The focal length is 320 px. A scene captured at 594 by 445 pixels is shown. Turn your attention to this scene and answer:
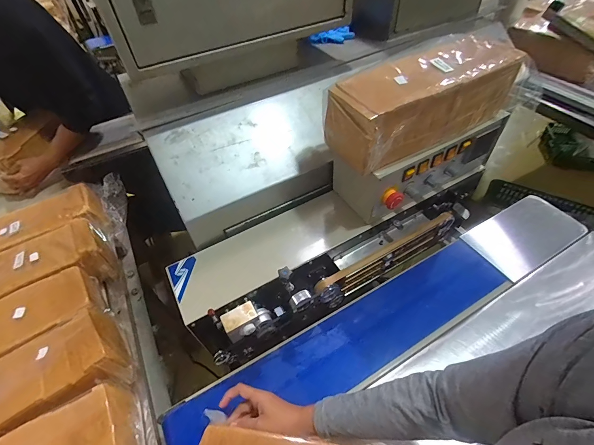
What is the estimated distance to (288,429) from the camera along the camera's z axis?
1.483 feet

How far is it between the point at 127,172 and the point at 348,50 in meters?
0.997

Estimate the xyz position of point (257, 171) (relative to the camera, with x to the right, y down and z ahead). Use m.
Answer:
(-0.081, -0.104, 0.644)

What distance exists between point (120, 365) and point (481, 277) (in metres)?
0.759

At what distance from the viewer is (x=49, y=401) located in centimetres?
52.8

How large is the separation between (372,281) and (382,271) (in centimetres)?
3.3

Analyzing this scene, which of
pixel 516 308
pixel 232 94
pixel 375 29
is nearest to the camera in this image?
pixel 516 308

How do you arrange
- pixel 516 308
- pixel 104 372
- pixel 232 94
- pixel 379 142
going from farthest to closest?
pixel 232 94, pixel 516 308, pixel 104 372, pixel 379 142

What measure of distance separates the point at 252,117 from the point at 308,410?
0.547 meters

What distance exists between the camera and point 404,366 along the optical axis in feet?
1.941

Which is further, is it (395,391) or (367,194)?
(367,194)

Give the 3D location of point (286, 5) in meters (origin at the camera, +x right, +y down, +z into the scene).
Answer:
(-0.025, -0.533, 0.774)

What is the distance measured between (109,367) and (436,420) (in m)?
0.548

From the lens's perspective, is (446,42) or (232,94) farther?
(232,94)

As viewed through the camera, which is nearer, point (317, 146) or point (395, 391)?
point (395, 391)

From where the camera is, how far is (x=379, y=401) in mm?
416

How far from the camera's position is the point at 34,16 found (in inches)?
36.21

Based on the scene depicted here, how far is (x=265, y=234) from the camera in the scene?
74.1 cm

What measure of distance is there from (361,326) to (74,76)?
118.8 cm

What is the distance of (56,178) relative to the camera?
1023mm

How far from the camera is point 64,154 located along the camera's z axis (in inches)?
39.96

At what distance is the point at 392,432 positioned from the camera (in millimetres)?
409

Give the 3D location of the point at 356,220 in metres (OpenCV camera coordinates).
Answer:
(0.129, -0.005, 0.689)
